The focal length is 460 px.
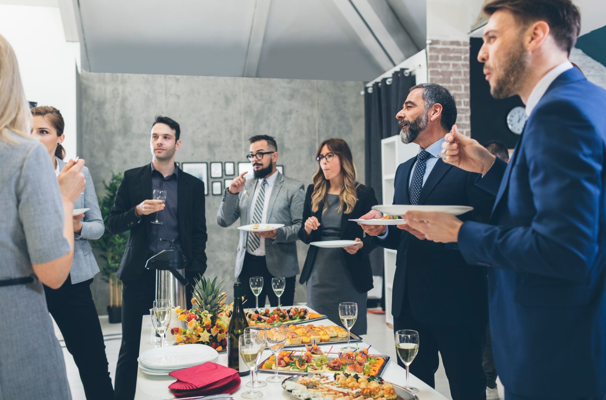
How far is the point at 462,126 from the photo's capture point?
4973 mm

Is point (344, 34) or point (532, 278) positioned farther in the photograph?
point (344, 34)

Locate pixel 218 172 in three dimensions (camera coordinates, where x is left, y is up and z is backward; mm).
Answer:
(1126, 366, -6156)

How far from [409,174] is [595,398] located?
1250 mm

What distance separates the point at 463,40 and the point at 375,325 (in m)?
3.28

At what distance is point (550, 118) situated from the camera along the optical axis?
106cm

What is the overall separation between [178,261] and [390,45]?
5.01 meters

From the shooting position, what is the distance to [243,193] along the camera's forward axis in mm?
3662

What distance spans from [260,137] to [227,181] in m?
2.69

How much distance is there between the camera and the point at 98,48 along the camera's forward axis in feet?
19.8

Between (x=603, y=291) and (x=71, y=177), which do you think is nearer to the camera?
(x=603, y=291)

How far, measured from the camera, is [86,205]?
8.55ft

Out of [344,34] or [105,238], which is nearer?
[105,238]

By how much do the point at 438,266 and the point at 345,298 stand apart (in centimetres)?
114

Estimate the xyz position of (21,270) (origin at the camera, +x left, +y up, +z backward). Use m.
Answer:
(0.71, -0.18, -1.17)

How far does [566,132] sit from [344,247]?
1.99 m

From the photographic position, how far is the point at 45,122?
7.87ft

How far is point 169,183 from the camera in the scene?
3088 millimetres

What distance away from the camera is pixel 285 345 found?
5.79 ft

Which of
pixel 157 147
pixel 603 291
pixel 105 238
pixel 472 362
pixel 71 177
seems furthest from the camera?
pixel 105 238

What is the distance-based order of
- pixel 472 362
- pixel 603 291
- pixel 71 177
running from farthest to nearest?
pixel 472 362
pixel 71 177
pixel 603 291

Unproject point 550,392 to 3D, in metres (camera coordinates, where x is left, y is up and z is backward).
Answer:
(-0.58, -0.45, -1.08)

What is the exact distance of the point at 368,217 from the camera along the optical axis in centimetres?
229
